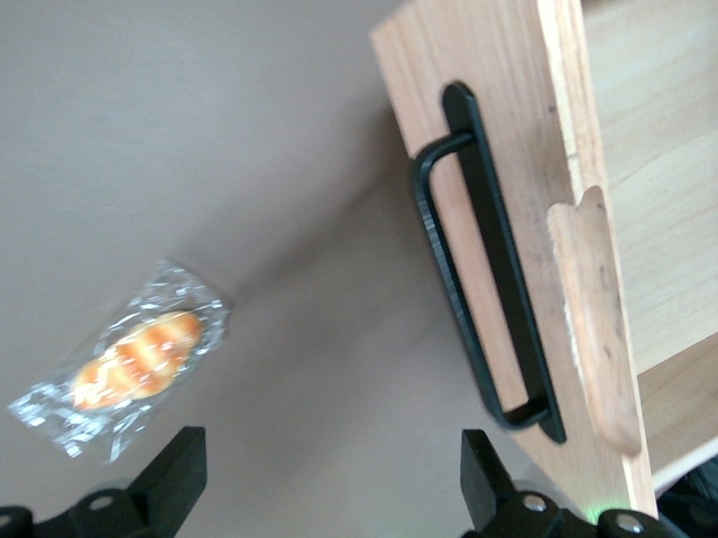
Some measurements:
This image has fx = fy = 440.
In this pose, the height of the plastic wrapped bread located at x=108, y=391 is 3.5 centimetres.
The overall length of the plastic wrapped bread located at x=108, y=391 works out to 19.9 centimetres.
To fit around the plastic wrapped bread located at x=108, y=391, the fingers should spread 8.5 centimetres.
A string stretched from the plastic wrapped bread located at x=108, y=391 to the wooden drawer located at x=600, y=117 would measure 45.2 centimetres.
